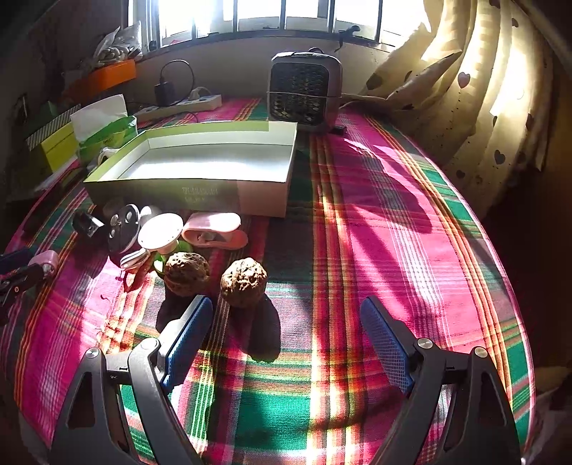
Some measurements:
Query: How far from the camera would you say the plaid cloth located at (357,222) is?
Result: 18.6 cm
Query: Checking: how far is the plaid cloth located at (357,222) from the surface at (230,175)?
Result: 14.1 cm
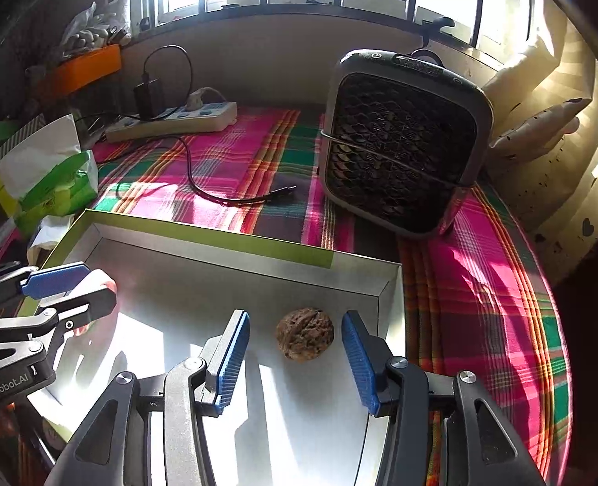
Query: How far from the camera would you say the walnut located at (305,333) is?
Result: 10.9 cm
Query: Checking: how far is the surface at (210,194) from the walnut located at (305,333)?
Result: 15.8 cm
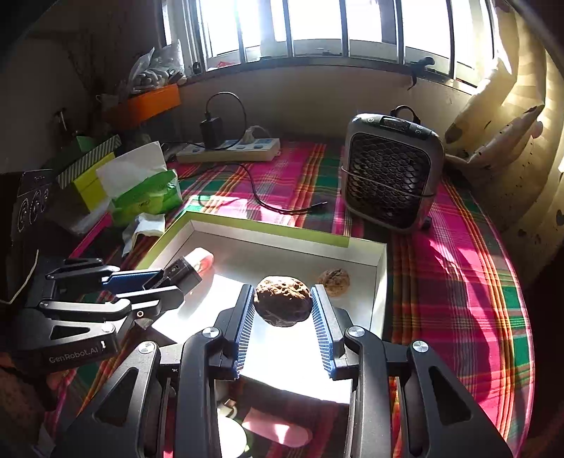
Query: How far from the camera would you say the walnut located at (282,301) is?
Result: 10.5 cm
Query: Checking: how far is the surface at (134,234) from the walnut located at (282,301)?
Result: 25.6 cm
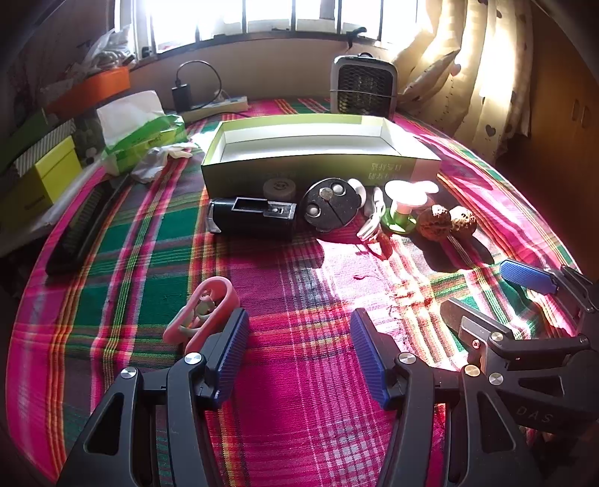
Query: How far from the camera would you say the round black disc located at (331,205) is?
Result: 17.0 cm
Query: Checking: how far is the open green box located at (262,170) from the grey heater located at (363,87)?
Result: 28.1 cm
